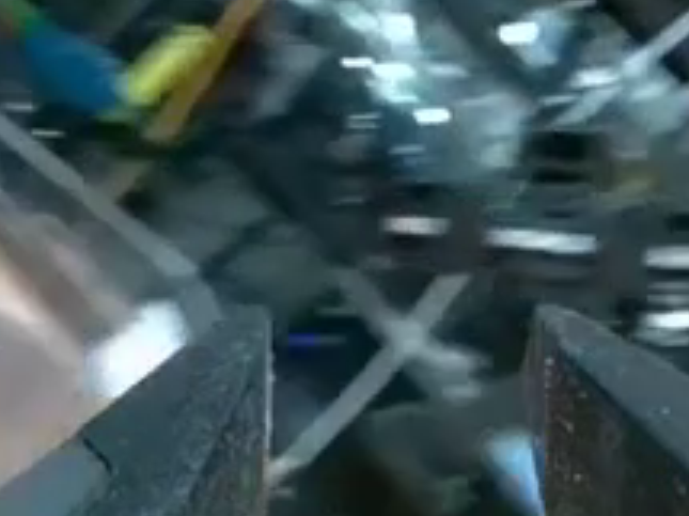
What depth would a depth sensor at the camera report for pixel (14, 267)? Give it in centimetres. Return JSON.
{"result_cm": 58.4}
How far are pixel (14, 267) and pixel (315, 456) from each other? Give it in centimetres. Return JSON.
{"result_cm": 33.0}
Depth of pixel (84, 94) from the viewer? Give it in centimetres. Return JSON.
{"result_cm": 207.9}
Pixel (386, 360) — depth? Give it in centimetres. Return JSON.
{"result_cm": 131.6}
What's the depth to pixel (78, 382)? Give it in centimetres. Return JSON.
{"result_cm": 53.4}
How far are pixel (386, 360) and pixel (78, 382) from each other? Give it in centimetres. Return JSON.
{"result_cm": 80.7}
I'm trying to tell which is farther from the camera, pixel (30, 450) or pixel (261, 8). Return JSON.
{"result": "pixel (261, 8)"}
